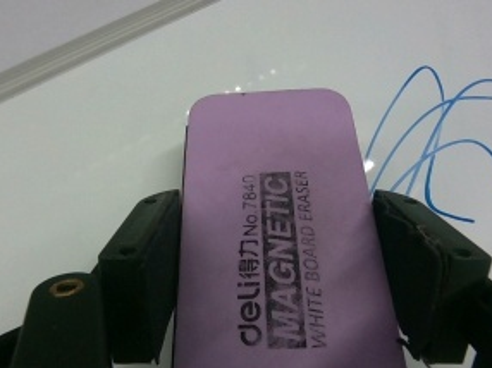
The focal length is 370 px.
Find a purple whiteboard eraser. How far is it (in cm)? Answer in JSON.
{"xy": [288, 348], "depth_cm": 7.4}
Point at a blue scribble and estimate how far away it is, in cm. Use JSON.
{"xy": [434, 148], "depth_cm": 13.8}
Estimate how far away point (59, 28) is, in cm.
20.0
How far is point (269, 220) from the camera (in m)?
0.085
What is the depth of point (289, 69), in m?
0.162
